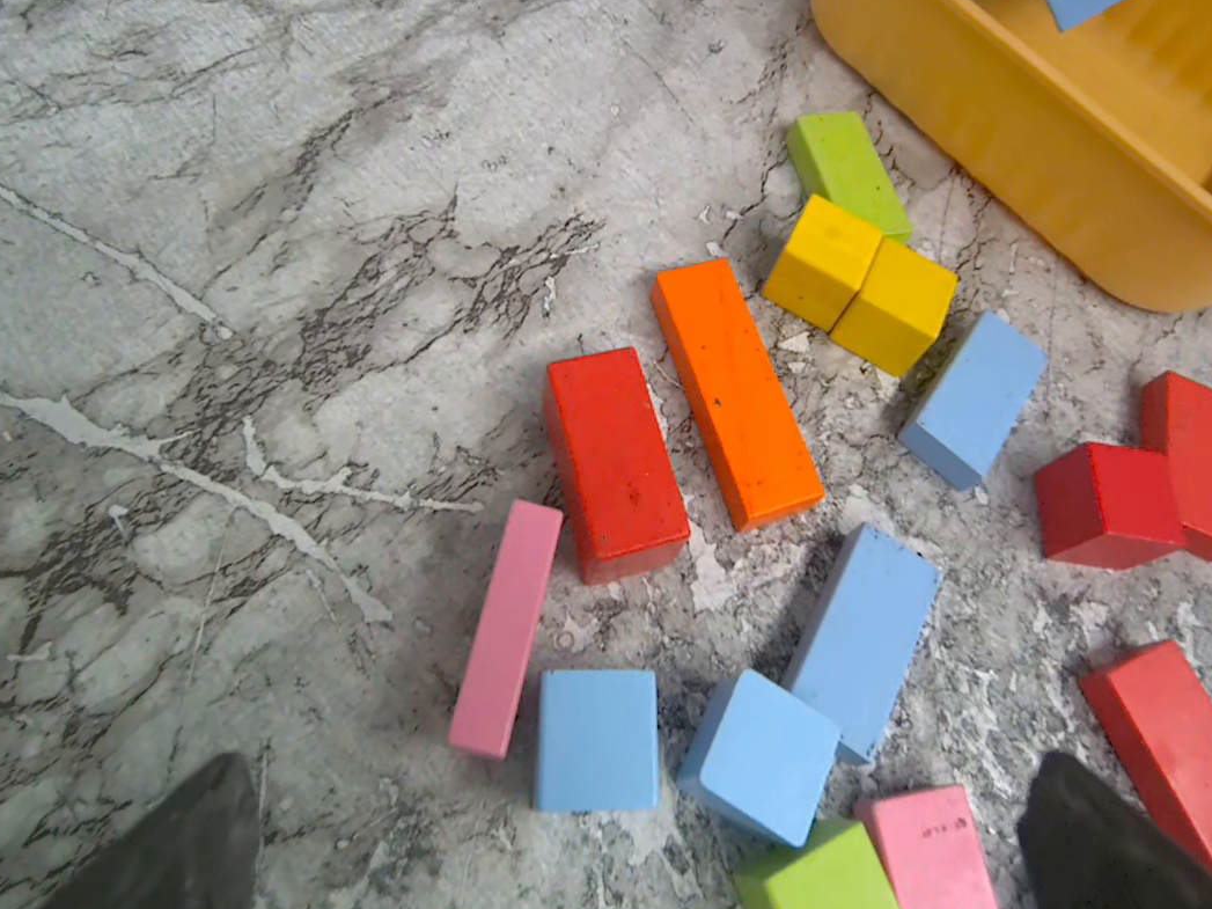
**How far from the small blue block located at (597, 704) is the red block located at (1207, 801), in centimetres? Number only.**
17.7

**How wide does the hand have to open to take the small blue block located at (597, 704), in centimetres? Number only.**
2.9

